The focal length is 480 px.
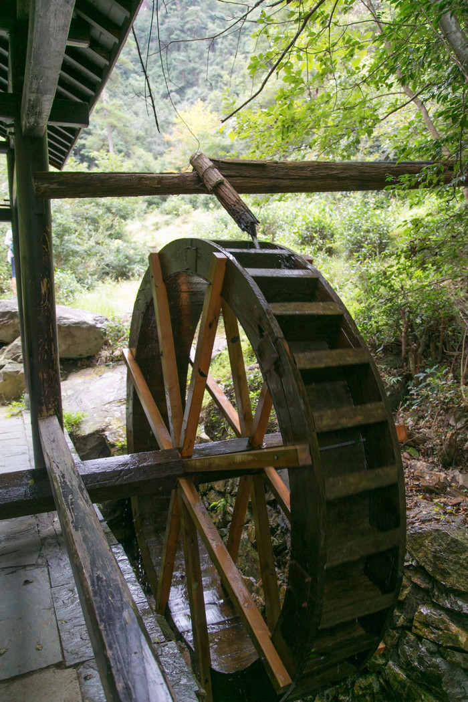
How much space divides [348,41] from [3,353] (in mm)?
6942

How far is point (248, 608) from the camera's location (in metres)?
2.30

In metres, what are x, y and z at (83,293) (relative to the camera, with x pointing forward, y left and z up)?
(11.89, 3.76, 1.43)

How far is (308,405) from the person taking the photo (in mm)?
2039

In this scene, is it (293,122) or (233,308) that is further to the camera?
(293,122)

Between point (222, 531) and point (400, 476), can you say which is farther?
point (222, 531)

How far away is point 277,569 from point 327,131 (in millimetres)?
4101

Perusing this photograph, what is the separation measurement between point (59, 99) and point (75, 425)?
13.4 feet

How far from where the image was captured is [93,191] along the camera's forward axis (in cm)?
327

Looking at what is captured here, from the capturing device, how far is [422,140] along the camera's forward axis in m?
4.34

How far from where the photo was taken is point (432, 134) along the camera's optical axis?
4719mm

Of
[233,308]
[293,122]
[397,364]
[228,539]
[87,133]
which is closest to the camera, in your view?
[233,308]

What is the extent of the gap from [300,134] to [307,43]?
75cm

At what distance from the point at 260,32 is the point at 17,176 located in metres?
2.23

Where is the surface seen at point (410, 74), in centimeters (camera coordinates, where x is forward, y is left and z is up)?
(366, -135, 212)

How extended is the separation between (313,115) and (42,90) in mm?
2682

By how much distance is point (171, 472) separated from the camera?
9.77ft

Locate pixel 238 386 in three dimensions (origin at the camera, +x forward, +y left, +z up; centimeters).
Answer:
(325, -3, -24)

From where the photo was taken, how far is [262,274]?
2541mm

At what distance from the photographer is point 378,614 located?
2.22 meters

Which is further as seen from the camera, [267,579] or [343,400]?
[267,579]

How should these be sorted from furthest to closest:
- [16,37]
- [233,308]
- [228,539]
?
[228,539], [16,37], [233,308]

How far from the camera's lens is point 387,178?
3.89m
